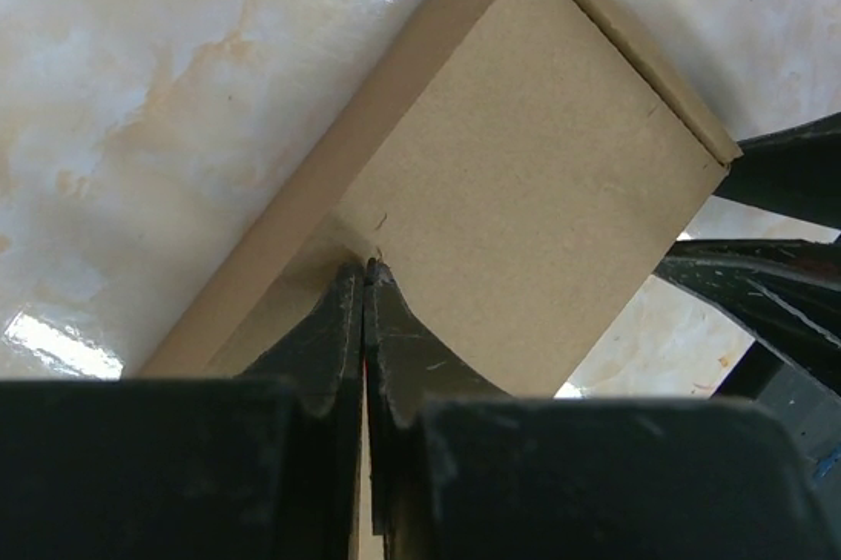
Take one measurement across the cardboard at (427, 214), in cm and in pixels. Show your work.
True span ≈ 10.1 cm
Opposite edges: (324, 135), (594, 341)
Apparent span = sqrt((594 - 324)^2 + (341 - 135)^2) = 340 px
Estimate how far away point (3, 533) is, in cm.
3.0
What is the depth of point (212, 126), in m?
0.184
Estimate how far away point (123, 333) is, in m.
0.192
